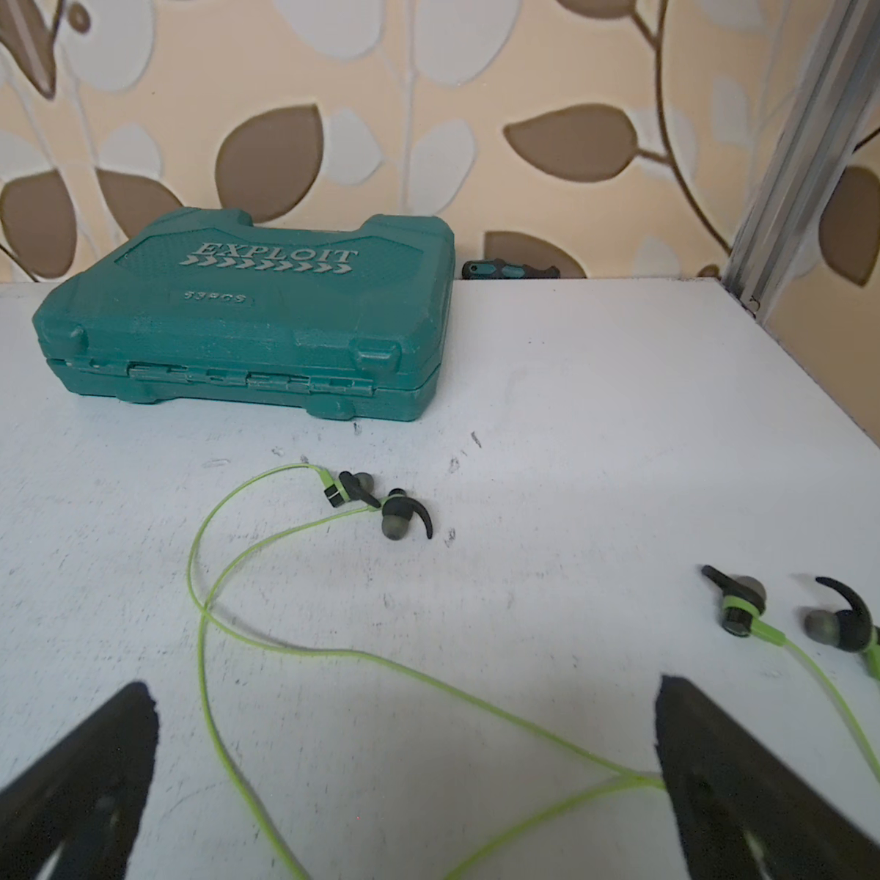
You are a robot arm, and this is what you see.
Input: How far should I advance the hand so its fingertips are level with the tool handle near x=510, y=269? Round it.
Output: 40 centimeters.
Input: What left-right shift would put the TCP in line with the tool handle near x=510, y=269? Round it.
Output: Right by 10 centimeters.
